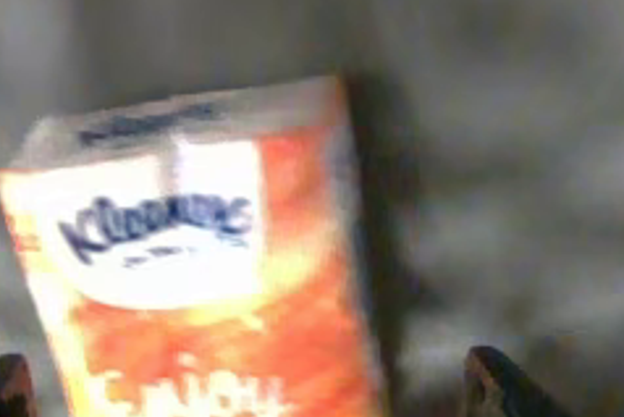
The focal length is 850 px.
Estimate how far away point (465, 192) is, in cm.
14.9
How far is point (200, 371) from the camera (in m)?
0.132
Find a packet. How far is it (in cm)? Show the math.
Position in the image: (179, 200)
Endpoints: (49, 340), (358, 301)
Span in the image = sqrt((358 - 49)**2 + (340 - 301)**2) = 311 px
Actual span ~ 4.9 cm
Depth = focal length * actual span / span in the image = 850 * 4.9 / 311 = 13.4 cm
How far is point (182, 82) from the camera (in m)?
0.148
